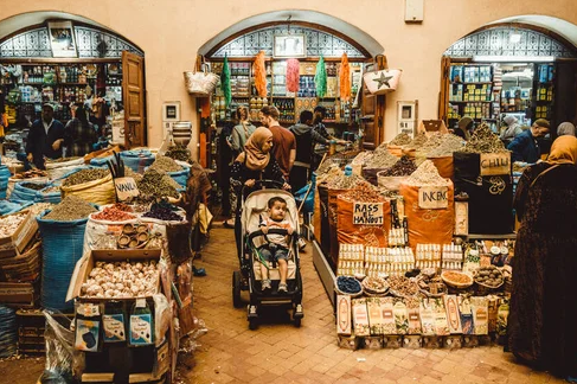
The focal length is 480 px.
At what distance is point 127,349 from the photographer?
123 inches

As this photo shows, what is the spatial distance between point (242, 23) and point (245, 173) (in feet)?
13.2

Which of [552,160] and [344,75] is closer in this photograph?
[552,160]

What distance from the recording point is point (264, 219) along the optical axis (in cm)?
495

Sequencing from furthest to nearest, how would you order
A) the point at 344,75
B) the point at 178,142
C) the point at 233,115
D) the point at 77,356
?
1. the point at 233,115
2. the point at 344,75
3. the point at 178,142
4. the point at 77,356

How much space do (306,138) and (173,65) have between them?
2653 mm

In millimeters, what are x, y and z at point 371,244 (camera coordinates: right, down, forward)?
(842, 535, 4962)

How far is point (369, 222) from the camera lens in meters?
4.92

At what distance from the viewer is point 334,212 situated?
17.1 ft

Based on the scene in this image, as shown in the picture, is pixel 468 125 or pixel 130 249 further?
pixel 468 125

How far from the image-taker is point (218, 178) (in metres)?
9.49

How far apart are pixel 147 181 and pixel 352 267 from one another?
2.25 m

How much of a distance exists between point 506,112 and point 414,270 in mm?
8113

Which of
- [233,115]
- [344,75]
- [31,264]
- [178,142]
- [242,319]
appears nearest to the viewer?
[31,264]

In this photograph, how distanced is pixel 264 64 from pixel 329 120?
2.03 metres

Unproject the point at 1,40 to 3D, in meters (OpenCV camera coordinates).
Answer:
(-5.60, -2.95, 9.04)

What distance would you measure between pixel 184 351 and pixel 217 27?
19.2 ft

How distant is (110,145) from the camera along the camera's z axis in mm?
8158

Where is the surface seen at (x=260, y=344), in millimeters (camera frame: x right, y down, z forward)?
(-257, 1361, 4340)

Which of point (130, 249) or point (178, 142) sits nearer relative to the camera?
point (130, 249)

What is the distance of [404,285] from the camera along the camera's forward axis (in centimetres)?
458

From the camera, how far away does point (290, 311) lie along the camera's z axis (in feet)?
16.3

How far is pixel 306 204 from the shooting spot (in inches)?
303
